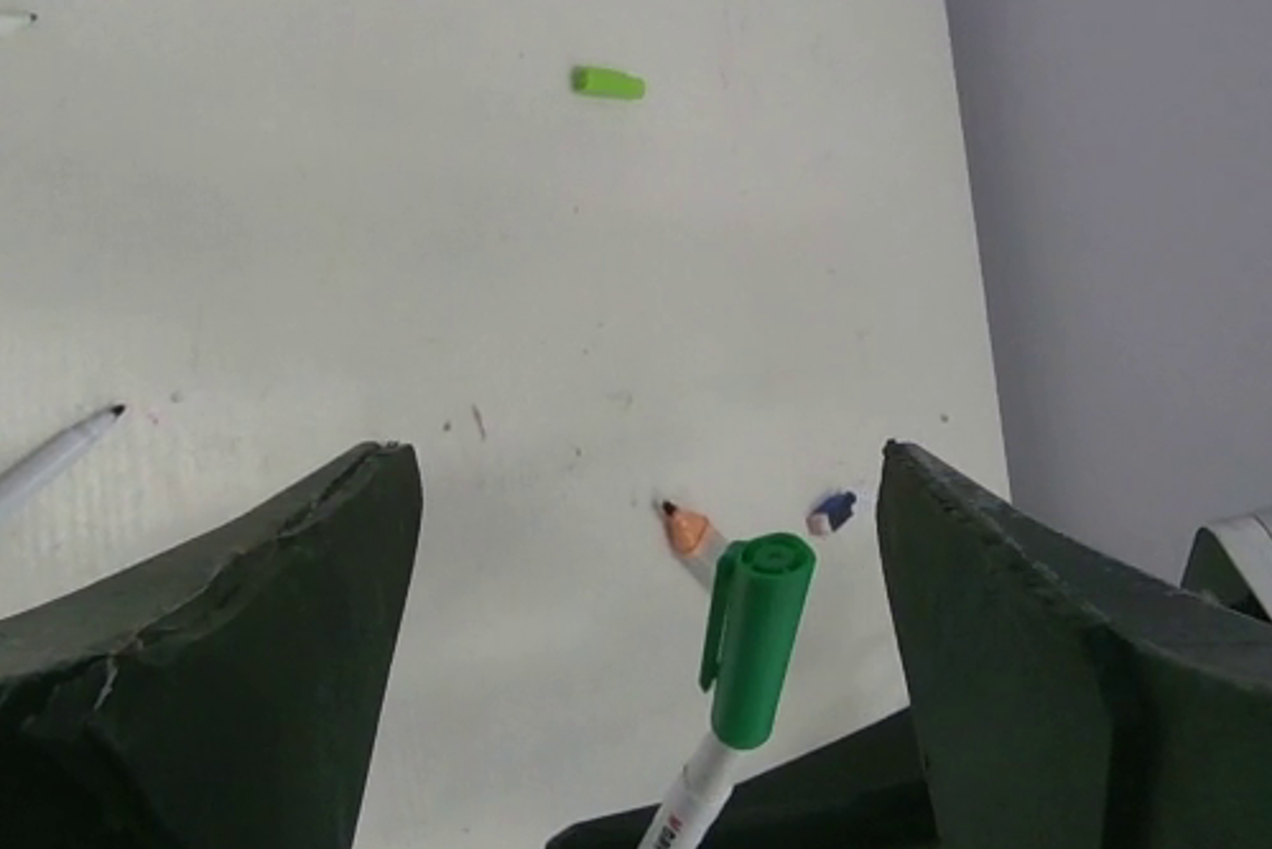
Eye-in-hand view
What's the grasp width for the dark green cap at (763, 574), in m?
Probably around 0.014 m.
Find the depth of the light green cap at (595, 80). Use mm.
I'd estimate 491 mm.
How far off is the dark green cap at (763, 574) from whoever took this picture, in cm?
Depth: 15.4 cm.
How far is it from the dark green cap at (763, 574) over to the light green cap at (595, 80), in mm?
That's roughly 378 mm.
